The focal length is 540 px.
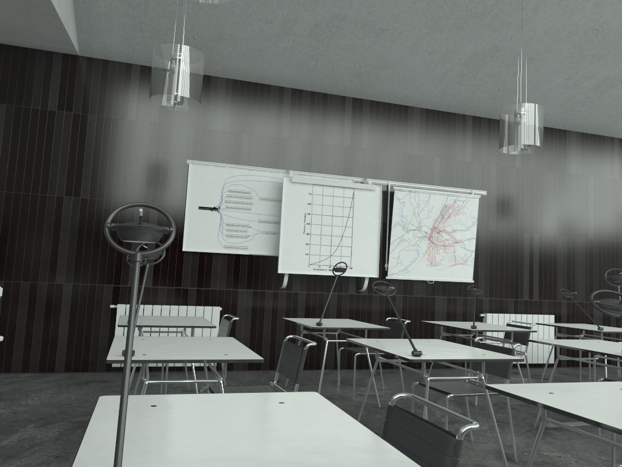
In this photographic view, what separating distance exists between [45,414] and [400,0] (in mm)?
4678

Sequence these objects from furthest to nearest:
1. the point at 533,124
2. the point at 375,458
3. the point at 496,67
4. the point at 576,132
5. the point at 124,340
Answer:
the point at 576,132 > the point at 496,67 > the point at 533,124 > the point at 124,340 > the point at 375,458

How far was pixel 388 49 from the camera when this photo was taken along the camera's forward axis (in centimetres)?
581

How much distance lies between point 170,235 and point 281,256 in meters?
4.68

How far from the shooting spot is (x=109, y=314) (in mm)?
5508

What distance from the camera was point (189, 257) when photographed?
579 cm

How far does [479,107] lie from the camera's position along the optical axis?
22.7ft

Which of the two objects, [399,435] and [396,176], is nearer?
[399,435]

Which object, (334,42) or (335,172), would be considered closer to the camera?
(334,42)

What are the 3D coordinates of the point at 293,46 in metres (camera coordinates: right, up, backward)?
(-0.18, 1.98, -5.70)

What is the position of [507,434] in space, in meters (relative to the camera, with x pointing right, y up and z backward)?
(1.40, -1.43, -3.84)

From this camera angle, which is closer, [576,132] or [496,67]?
[496,67]

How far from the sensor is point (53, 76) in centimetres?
556

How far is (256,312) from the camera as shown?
5977mm

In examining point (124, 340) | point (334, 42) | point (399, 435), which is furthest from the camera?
point (334, 42)

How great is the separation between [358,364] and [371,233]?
5.06ft

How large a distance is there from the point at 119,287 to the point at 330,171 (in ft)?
8.81

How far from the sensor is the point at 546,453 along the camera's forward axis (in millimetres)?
3438

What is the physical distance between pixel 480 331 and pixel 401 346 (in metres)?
1.74

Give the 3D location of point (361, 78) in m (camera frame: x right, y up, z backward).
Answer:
(0.59, 1.80, -6.26)

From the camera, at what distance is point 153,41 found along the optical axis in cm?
553

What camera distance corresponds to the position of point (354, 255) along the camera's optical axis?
6135 millimetres

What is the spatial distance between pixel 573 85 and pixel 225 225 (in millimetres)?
4512
